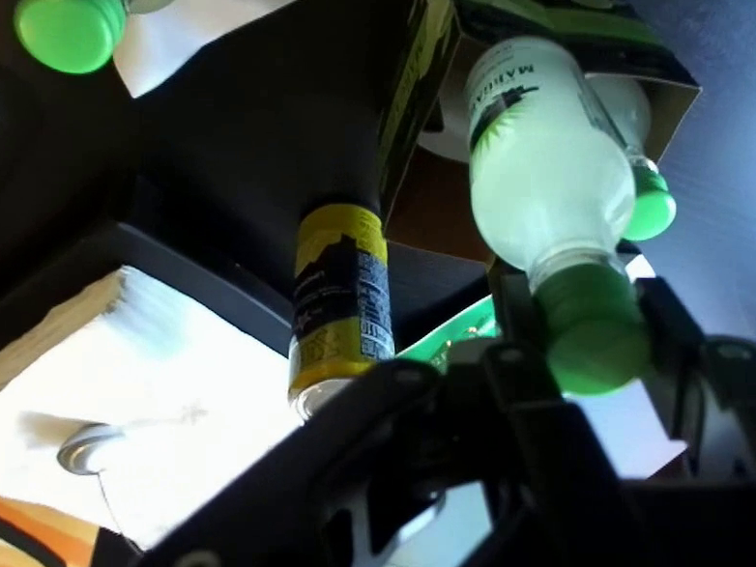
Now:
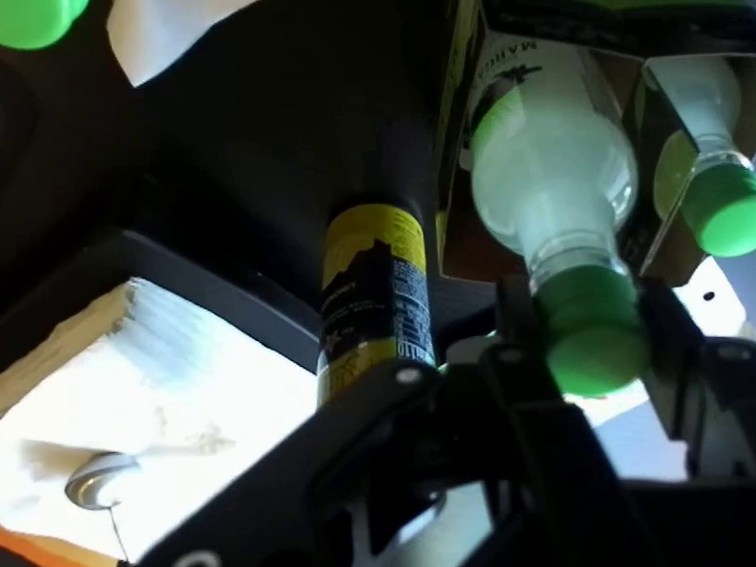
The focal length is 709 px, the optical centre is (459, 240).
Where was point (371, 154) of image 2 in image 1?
[339, 159]
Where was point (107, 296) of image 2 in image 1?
[100, 282]
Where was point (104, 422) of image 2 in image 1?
[94, 397]
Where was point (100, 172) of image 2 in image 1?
[94, 171]
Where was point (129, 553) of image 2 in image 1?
[119, 522]
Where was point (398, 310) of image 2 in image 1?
[362, 295]
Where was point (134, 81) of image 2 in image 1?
[134, 93]
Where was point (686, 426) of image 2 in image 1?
on the gripper
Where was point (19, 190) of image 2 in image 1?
[20, 186]
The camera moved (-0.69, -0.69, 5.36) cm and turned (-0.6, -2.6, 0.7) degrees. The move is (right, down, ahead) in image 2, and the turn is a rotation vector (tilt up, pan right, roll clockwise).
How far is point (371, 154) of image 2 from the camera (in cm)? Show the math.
Match in image 1: (339, 159)
Lens distortion: small
Corrected for the turn = (339, 159) rotated by (0.6, 2.6, -0.7) degrees = (371, 153)
Parallax in y = 153 - 154 = -1 px, too small to triangulate
Depth by eye ~ 39.1 cm
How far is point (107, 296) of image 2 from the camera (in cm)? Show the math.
Match in image 1: (100, 282)
Lens distortion: small
Corrected for the turn = (100, 282) rotated by (0.6, 2.6, -0.7) degrees = (140, 278)
Parallax in x = 140 - 107 = 33 px
Pixels from centre = 140 - 459 = -319 px
Depth = (focal length * move right - pixels from centre * move ahead) / parallax = (709 * (-0.69) - (-319) * 5.36) / 33 = (-489.21 - (-1709.84)) / 33 = 1220.63 / 33 = 37.0 cm
